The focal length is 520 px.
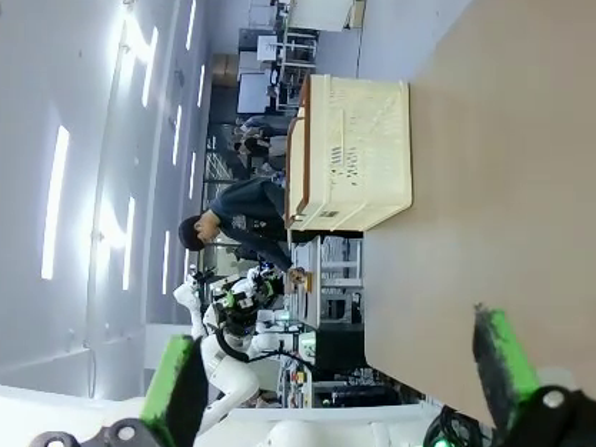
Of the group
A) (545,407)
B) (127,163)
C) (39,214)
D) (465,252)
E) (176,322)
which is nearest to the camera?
(545,407)

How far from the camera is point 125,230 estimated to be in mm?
4348

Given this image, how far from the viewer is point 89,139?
3522 millimetres

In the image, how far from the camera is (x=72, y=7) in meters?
2.94

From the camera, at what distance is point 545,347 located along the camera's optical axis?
0.49 meters

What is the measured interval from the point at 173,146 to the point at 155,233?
85.2cm

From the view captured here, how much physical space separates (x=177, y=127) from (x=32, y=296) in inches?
98.33

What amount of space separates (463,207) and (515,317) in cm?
20.9

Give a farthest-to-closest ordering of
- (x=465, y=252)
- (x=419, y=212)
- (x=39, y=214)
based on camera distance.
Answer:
(x=39, y=214) > (x=419, y=212) > (x=465, y=252)

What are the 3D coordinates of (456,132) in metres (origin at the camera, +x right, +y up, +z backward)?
(0.242, 0.139, -0.749)

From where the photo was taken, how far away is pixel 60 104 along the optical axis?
2991mm

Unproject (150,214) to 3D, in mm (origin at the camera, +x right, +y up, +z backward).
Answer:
(-1384, 68, -4685)

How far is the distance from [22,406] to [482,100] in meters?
1.87

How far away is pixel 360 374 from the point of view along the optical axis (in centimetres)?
316.2

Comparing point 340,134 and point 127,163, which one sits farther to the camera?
point 127,163

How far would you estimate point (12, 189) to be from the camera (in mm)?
2506

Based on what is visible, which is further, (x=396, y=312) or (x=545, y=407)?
(x=396, y=312)

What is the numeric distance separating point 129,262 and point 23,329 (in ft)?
6.19

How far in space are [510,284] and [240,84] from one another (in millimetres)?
4536

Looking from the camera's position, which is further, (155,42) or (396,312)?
(155,42)

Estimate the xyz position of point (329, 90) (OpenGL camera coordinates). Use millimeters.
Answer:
(58, 251, -946)

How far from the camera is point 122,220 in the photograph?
4.25m

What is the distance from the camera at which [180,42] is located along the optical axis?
474.7 centimetres
